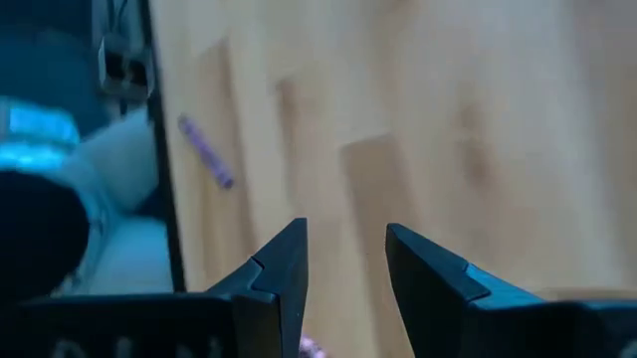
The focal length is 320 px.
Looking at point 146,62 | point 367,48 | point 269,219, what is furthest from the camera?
point 146,62

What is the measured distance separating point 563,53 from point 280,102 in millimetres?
181

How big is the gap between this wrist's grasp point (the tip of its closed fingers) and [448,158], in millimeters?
107

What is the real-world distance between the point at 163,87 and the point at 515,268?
340 millimetres

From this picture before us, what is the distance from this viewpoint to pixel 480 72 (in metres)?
0.182

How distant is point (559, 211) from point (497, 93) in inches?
2.74

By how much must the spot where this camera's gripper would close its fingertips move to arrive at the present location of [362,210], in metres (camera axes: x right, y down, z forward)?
(0.015, 0.002, 0.109)

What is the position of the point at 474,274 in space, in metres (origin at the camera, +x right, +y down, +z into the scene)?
(0.033, 0.021, 0.071)

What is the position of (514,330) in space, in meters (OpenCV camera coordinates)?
(0.029, 0.023, 0.049)

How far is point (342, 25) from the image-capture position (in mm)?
226

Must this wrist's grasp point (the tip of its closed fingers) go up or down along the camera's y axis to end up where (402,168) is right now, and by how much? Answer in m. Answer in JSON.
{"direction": "up", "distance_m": 0.025}

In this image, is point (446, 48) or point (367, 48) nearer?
point (446, 48)

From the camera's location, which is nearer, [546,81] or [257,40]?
[546,81]

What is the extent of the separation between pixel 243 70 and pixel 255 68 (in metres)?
0.014

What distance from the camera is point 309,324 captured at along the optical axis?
9.38 inches

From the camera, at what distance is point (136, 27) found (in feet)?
1.146

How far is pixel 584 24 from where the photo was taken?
159 millimetres

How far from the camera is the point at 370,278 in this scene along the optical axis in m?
0.214

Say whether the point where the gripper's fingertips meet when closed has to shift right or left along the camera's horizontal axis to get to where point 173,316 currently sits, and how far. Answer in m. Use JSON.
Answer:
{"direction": "left", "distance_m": 0.027}

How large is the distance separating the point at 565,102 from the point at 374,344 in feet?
0.590

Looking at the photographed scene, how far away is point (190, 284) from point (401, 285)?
268 millimetres

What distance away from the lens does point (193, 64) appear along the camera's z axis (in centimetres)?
30.5

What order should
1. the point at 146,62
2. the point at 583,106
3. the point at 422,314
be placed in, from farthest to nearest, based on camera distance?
the point at 146,62 → the point at 583,106 → the point at 422,314

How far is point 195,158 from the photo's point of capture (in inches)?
11.86

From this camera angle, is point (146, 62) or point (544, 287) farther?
point (146, 62)

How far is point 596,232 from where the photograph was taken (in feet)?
0.512

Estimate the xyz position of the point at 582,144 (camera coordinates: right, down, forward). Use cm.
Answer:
(12.8, -1.7, 15.9)
